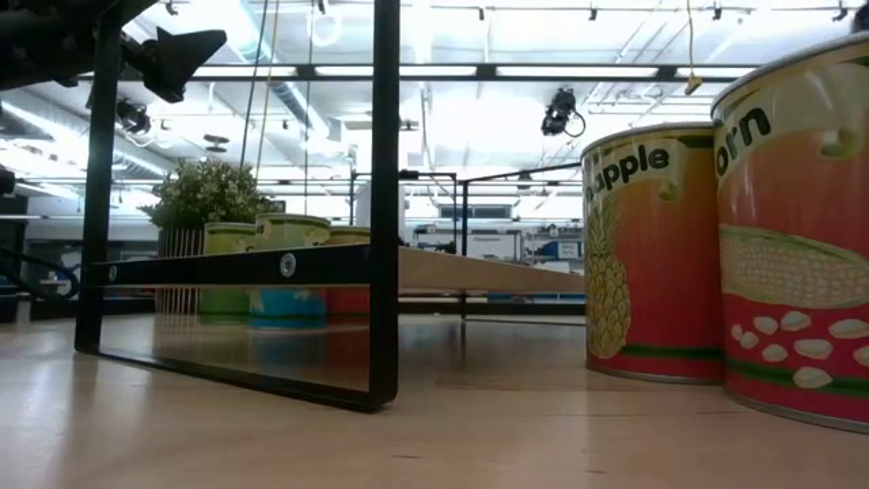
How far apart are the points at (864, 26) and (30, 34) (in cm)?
55.2
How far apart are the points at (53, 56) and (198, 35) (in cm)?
11.6
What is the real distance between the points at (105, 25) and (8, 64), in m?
0.085
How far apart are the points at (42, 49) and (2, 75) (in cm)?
4.9
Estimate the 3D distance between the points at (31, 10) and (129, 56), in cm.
9.8
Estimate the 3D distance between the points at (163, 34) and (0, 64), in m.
0.129
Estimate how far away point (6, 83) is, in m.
0.388
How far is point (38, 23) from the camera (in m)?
0.360
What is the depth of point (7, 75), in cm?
37.9
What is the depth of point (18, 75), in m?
0.381
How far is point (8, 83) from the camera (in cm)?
38.8
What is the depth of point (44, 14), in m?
0.318
